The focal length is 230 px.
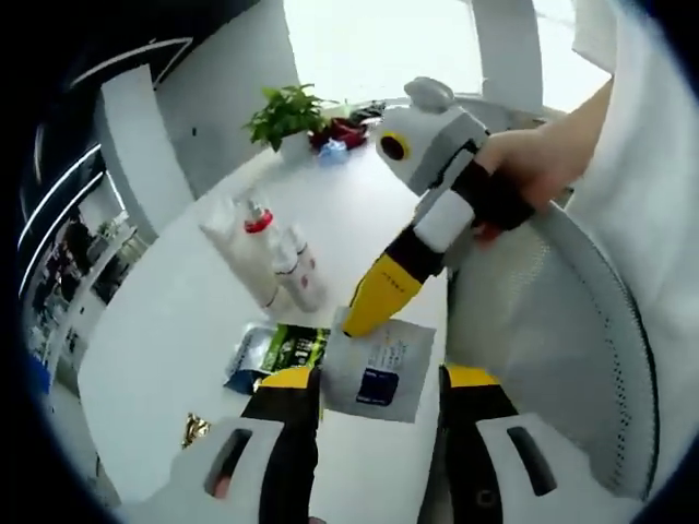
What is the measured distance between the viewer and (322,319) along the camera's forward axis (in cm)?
30.3

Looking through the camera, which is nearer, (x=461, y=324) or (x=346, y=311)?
(x=346, y=311)

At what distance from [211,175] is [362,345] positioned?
3.37m

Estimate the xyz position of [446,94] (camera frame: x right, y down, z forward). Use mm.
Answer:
(54, -129, 128)

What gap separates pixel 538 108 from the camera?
1331 millimetres

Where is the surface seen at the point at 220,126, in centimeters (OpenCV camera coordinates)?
(-183.1, -171.7, 192.0)

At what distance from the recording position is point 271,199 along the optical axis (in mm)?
634

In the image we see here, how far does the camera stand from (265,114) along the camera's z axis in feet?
2.36

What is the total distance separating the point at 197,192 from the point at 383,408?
364.2cm

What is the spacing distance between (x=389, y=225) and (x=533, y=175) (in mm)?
310

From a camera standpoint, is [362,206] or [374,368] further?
[362,206]

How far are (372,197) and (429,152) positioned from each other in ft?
1.29

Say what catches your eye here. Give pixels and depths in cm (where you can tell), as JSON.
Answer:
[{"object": "round white table", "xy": [186, 317], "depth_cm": 33.9}, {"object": "potted green plant", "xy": [287, 112], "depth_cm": 72.8}, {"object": "small gold wrapper", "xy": [196, 428]}]

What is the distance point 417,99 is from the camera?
0.13 meters

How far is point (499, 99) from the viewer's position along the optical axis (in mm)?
1408

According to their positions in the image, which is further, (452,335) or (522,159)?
(452,335)

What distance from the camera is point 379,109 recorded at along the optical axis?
4.054 ft

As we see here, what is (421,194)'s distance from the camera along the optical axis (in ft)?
0.61
